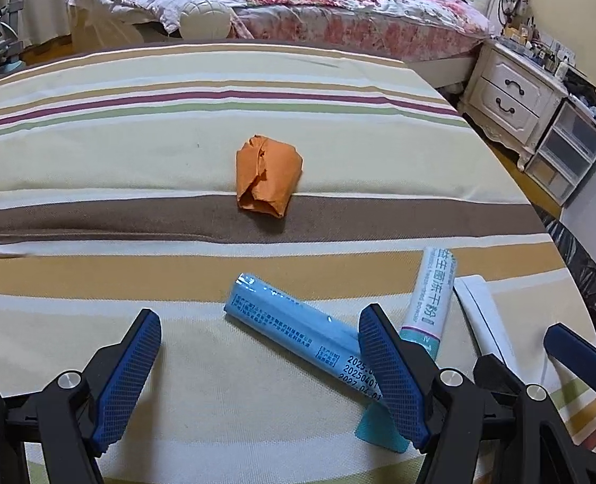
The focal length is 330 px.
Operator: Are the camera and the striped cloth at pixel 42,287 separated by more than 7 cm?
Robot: yes
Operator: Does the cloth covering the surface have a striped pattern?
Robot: Yes, the cloth has a striped pattern.
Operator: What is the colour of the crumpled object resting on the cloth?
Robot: The crumpled object is orange.
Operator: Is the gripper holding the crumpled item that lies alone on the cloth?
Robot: No, the gripper is not holding the crumpled item.
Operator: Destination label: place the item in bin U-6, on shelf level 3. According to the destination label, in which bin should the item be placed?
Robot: The item should be placed in bin U-6.
